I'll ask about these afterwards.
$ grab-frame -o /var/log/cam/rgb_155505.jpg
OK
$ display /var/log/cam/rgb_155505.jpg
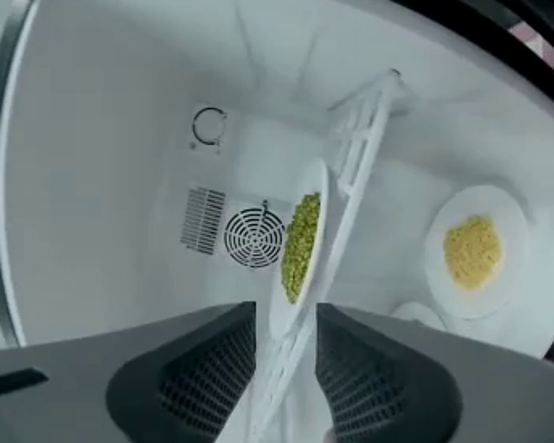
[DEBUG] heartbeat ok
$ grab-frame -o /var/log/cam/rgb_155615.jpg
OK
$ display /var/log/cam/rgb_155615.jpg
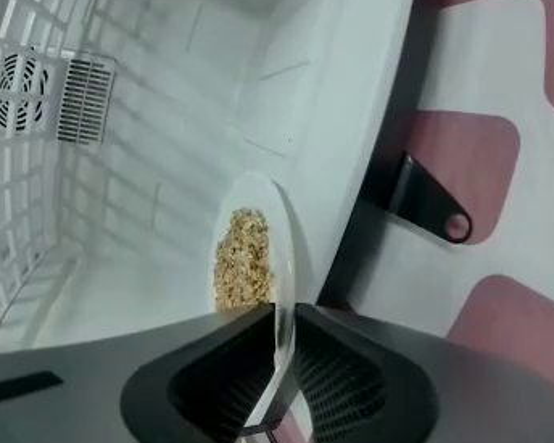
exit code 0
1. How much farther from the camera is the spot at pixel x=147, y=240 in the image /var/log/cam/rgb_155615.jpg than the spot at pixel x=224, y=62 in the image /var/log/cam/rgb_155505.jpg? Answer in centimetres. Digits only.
12.1
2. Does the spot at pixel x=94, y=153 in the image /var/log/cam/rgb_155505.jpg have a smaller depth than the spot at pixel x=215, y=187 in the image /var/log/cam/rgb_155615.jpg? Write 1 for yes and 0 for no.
1
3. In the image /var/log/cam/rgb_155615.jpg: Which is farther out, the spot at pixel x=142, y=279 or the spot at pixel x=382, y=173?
spot at pixel x=142, y=279
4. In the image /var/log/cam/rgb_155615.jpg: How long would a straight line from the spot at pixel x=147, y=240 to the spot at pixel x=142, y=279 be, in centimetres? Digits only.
5.0
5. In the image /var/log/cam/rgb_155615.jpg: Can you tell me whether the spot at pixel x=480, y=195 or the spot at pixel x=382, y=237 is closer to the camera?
spot at pixel x=480, y=195
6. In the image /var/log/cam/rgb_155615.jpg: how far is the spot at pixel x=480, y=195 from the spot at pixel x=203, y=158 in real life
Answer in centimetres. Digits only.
26.1
